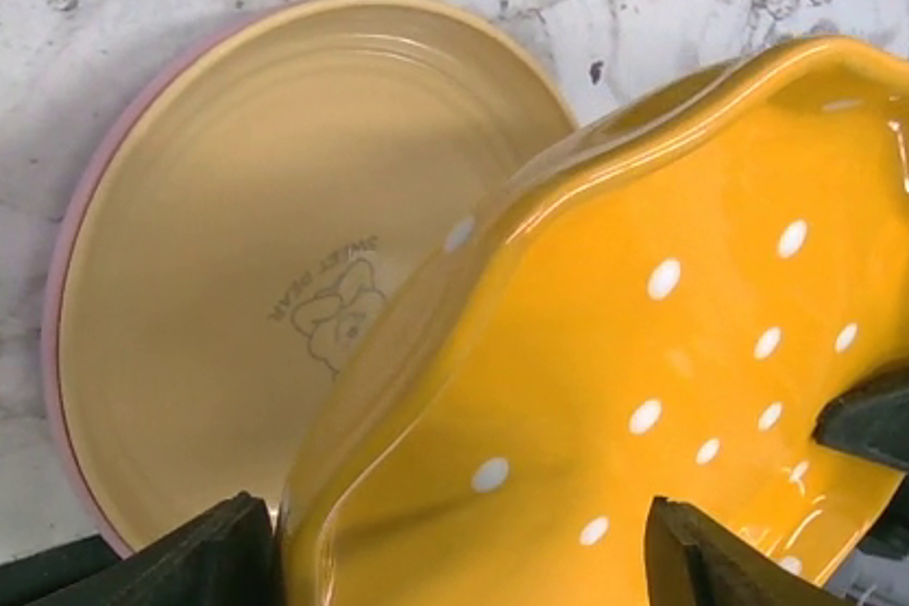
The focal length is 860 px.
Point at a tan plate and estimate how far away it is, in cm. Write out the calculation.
Pixel: (301, 162)
Endpoints: (74, 464), (443, 5)
Span in pixels = sqrt((443 - 74)^2 + (464 - 5)^2) = 589 px
Physical span ≈ 16.3 cm
Distance = focal length * physical span / span in pixels = 860 * 16.3 / 589 = 23.8 cm
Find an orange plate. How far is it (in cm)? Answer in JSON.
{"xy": [777, 232], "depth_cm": 17.4}
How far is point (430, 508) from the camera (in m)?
0.155
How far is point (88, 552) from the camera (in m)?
0.264
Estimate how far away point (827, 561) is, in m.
0.252
